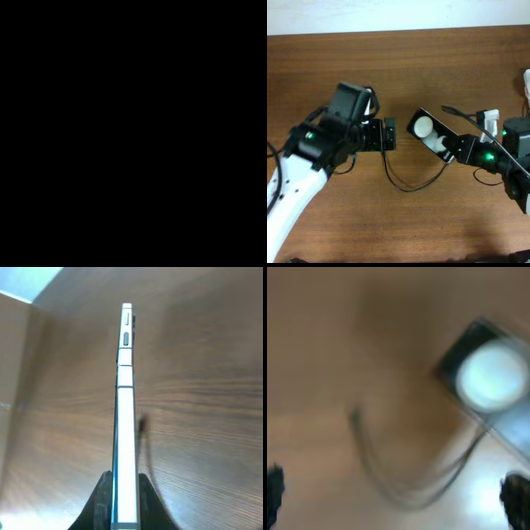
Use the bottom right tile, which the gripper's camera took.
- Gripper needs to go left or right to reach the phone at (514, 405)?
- right
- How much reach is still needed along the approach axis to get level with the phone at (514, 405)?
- approx. 4.4 inches
